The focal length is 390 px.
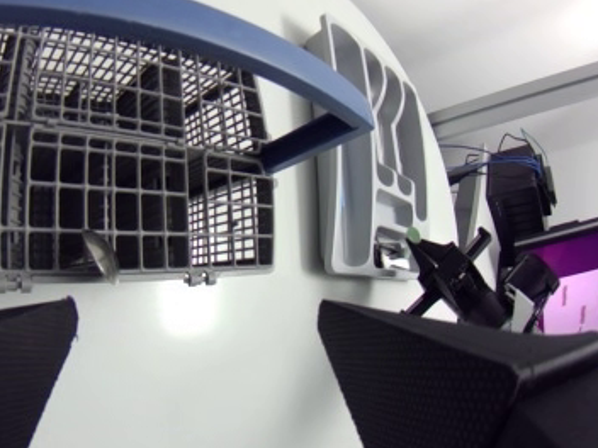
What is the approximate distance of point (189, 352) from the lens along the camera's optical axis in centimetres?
32.1

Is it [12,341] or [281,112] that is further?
[281,112]

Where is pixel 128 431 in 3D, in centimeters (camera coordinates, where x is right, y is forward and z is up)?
(-13.1, 26.4, -17.6)

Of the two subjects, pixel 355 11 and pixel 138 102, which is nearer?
pixel 138 102

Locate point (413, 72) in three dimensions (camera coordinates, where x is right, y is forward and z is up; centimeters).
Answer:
(36.7, 107.0, 44.4)

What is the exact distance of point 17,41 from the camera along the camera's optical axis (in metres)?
0.137

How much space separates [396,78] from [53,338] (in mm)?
677

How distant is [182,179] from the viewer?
7.99 inches

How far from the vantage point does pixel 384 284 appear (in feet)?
1.944

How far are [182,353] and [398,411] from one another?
27.7cm

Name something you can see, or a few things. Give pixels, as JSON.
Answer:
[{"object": "grey wire-mesh cutlery basket", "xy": [63, 194]}]

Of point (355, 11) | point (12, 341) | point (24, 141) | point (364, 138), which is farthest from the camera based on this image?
point (355, 11)

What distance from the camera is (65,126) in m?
0.154

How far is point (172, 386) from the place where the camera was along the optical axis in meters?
0.303

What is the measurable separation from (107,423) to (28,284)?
0.185 metres

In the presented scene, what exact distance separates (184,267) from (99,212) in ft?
0.177

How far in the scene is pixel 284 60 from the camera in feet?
0.420

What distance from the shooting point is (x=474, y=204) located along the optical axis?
1161mm
